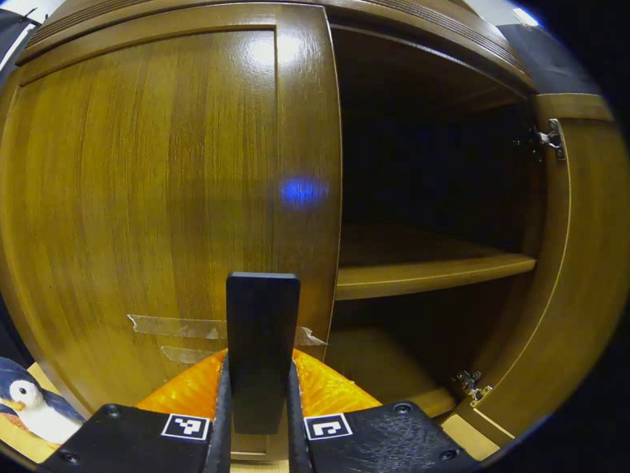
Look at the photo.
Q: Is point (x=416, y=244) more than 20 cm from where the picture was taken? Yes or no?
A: yes
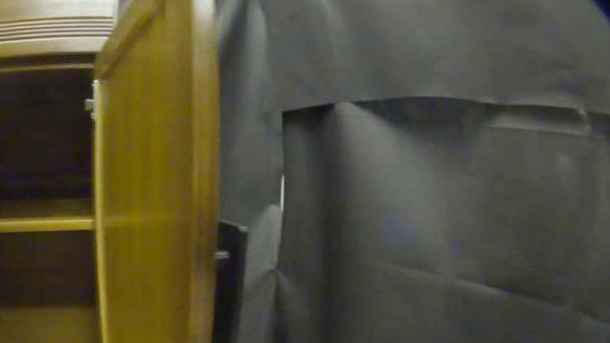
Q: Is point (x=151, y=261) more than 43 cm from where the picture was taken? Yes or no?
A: no
